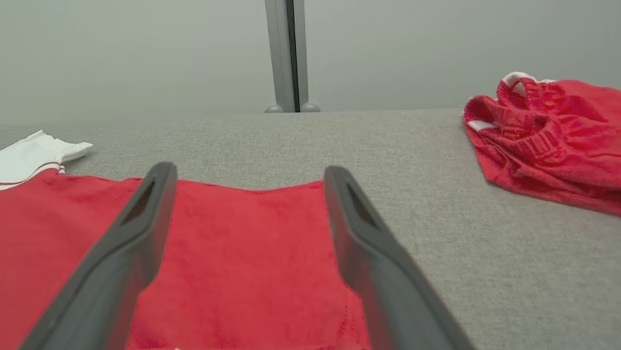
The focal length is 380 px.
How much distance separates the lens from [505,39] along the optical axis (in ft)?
2.157

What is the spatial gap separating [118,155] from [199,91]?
0.412 m

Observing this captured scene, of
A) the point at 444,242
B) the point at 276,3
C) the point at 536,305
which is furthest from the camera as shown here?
the point at 276,3

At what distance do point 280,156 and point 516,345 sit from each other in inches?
8.61

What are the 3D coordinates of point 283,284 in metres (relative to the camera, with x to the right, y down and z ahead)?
(-0.016, 0.063, 0.220)

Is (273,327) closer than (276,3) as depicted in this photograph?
Yes

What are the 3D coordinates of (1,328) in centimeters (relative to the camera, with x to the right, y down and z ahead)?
(-17.9, 9.0, 19.6)

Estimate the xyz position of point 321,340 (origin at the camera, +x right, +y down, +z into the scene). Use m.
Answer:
(0.005, 0.082, 0.193)

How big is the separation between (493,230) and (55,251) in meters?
0.294

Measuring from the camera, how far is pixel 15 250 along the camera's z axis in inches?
9.54

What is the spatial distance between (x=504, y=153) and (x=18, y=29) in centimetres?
88.8

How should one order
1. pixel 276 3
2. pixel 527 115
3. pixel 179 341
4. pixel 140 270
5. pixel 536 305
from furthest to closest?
pixel 276 3
pixel 527 115
pixel 536 305
pixel 179 341
pixel 140 270

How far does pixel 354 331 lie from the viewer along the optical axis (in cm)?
19.8

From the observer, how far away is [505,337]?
0.659ft

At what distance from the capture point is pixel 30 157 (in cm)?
36.0

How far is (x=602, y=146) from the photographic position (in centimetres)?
28.0

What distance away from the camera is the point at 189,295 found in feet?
0.690

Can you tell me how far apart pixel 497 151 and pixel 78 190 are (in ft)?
1.124

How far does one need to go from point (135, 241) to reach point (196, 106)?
2.400 ft

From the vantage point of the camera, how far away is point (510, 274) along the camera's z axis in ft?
0.761

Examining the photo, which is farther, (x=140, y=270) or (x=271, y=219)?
(x=271, y=219)

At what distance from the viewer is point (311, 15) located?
0.651 meters

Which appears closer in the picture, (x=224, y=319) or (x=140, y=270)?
(x=140, y=270)
